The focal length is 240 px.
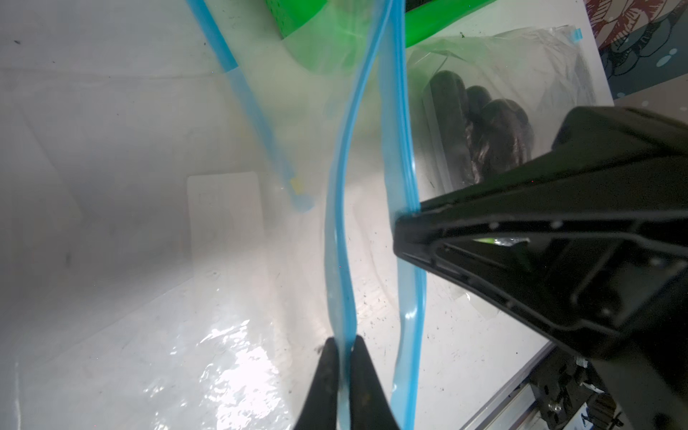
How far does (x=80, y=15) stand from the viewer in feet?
0.543

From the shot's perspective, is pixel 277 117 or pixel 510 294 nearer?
pixel 510 294

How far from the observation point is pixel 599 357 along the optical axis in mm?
82

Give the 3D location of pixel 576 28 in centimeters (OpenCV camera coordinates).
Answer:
(34.4, -25.0, 35.4)

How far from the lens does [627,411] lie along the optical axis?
7.7cm

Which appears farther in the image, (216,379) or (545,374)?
(545,374)

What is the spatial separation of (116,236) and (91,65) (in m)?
0.112

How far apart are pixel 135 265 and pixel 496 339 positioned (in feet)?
1.141

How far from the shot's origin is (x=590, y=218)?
64 mm

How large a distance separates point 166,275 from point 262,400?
0.381ft

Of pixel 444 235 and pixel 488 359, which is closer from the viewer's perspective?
pixel 444 235

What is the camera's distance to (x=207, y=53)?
0.625ft

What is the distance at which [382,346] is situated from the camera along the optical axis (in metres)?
0.225

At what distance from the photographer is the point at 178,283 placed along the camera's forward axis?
17.5cm

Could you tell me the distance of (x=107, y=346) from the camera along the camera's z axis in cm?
16.0

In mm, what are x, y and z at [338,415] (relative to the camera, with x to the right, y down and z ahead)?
(-1, 61, 76)

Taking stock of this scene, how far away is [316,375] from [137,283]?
0.535ft
